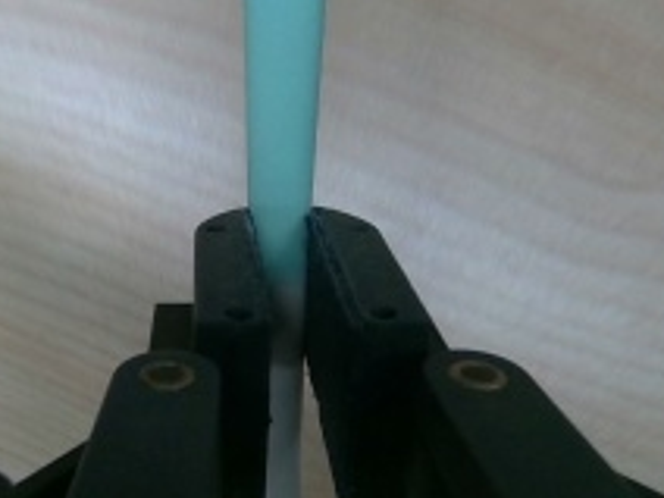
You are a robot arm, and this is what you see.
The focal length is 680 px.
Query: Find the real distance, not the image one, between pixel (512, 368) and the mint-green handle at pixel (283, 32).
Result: 4.6cm or so.
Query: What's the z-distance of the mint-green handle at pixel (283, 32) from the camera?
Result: That's 8.0cm.
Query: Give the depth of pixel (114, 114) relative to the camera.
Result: I'd estimate 15.3cm.
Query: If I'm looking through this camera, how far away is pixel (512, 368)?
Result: Close to 7.7cm.
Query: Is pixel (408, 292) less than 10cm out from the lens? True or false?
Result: True
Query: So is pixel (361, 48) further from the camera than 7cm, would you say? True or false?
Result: True
